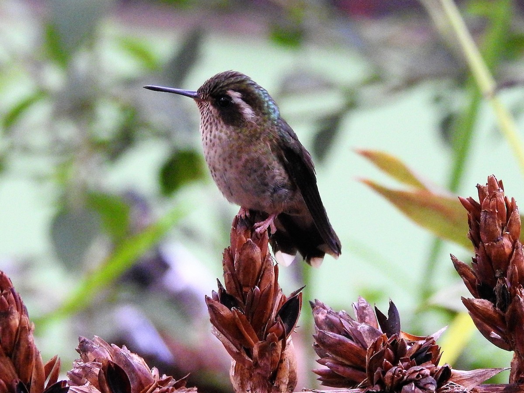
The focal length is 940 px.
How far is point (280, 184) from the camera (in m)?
0.307
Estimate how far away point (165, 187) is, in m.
0.533
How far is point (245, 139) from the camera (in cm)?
31.2
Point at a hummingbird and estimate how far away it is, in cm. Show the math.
Position in the image: (261, 165)
Edge pixels: (208, 80), (321, 262)
Span in pixels = √((321 - 208)² + (262 - 80)²) = 214 px
Physical span ≈ 7.1 cm
Distance = focal length × physical span / span in pixels = 940 × 7.1 / 214 = 31.2 cm
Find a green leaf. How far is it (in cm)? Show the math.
Position in the image: (114, 266)
Edge pixels: (41, 325), (186, 208)
Span in pixels = √((186 - 41)² + (325 - 208)²) = 186 px
Physical span ≈ 8.3 cm
Distance = focal length × physical span / span in pixels = 940 × 8.3 / 186 = 41.9 cm
